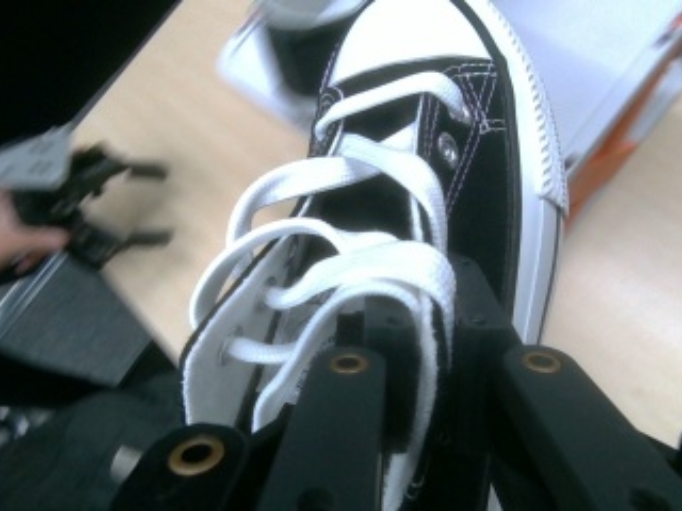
[request] how much further is the spot at pixel 90,343 than the spot at pixel 316,405 from the cam
[A] 231.2cm [B] 137.4cm [C] 81.7cm
[reply] B
[request] the spot at pixel 1,377 further from lens than the spot at pixel 30,90
[A] No [B] Yes
[reply] A
[request] Looking at this photo, what's the depth of the spot at pixel 657,431?
[A] 32.2cm [B] 63.3cm
[reply] A
[request] Give me the range from the camera to the spot at pixel 171,382.
[A] 58.7cm [B] 230.2cm [C] 116.2cm
[reply] A
[request] Give the depth of the spot at pixel 77,352 relative to the camera.
[A] 144.6cm [B] 67.8cm
[reply] A
